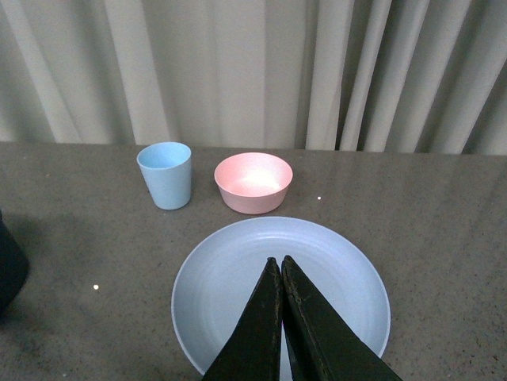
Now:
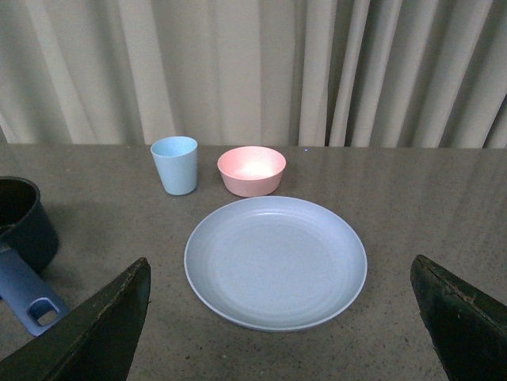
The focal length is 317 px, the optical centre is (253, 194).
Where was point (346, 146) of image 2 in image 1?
[359, 150]
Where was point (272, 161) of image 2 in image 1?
[277, 172]
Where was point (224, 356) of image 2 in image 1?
out of view
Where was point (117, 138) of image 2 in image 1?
[104, 137]
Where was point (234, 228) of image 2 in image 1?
[231, 255]
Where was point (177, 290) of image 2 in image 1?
[162, 338]
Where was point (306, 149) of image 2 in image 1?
[314, 154]
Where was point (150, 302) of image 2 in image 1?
[131, 354]
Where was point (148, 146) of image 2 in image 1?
[138, 148]
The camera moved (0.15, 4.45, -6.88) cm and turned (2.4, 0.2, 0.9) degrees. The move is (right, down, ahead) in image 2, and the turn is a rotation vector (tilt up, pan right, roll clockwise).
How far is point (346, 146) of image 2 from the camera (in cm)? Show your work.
Match in image 1: (359, 150)
Lens distortion: small
Without the rotation = (359, 150) rotated by (-2.4, -0.2, -0.9) degrees = (357, 162)
Disparity in y = 162 - 146 = 16 px
Pixels from centre = 162 - 194 = -32 px
Depth = (focal length * move down - pixels from centre * move ahead) / disparity = (317 * 4.45 - (-32) * (-6.88)) / 16 = (1410.65 - 220.16) / 16 = 1190.49 / 16 = 74.4 cm
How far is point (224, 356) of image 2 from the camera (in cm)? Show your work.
Match in image 1: out of view, so can't triangulate
Estimated depth: about 31.4 cm
